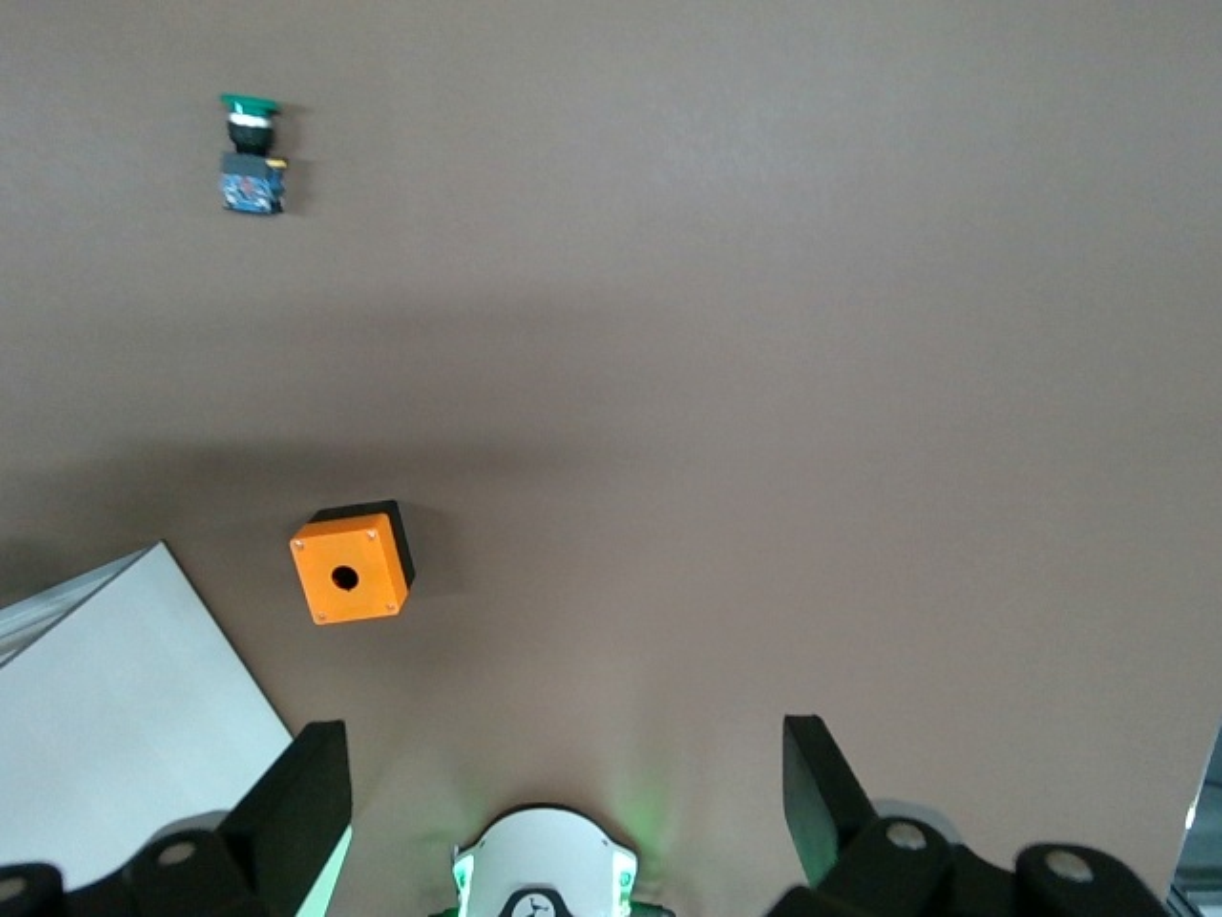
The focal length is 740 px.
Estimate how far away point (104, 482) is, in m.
0.624
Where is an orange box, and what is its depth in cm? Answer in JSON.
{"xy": [350, 553], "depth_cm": 58.3}
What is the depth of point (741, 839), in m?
0.766
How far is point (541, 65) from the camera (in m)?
0.530
